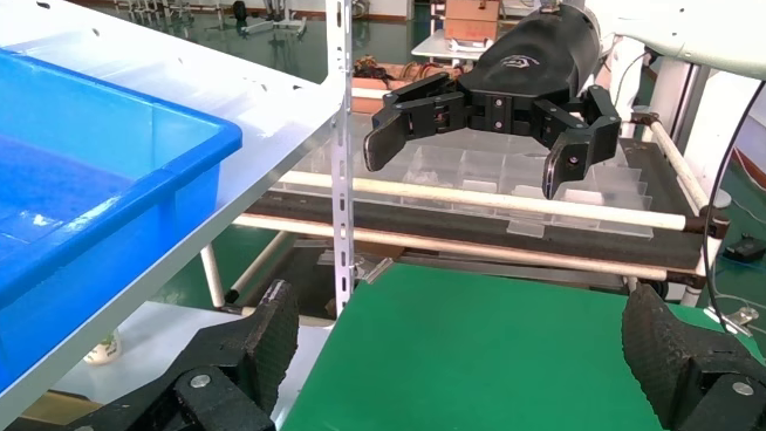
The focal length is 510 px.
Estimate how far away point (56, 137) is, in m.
0.389
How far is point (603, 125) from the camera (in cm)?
28.3
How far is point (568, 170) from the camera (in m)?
0.276
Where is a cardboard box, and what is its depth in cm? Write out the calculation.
Pixel: (470, 13)
Opposite edges: (446, 17), (498, 20)
Size in the image = sqrt((498 - 446)**2 + (20 - 17)**2) = 52 px
Physical size ~ 31.8 cm
Distance = focal length * physical size / size in the image = 510 * 31.8 / 52 = 311.9 cm
